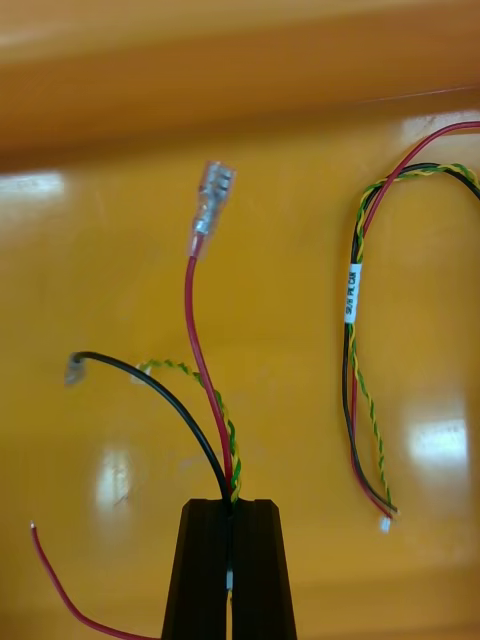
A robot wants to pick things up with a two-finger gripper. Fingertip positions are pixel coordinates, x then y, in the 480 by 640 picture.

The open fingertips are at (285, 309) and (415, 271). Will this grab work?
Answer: Yes

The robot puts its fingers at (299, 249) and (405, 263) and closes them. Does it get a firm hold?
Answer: Yes

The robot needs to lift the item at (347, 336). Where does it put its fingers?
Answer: [[316, 272], [385, 279]]

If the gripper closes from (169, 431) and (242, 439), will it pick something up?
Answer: Yes

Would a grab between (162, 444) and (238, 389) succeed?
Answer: No

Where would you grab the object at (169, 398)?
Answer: [[166, 411], [241, 449]]

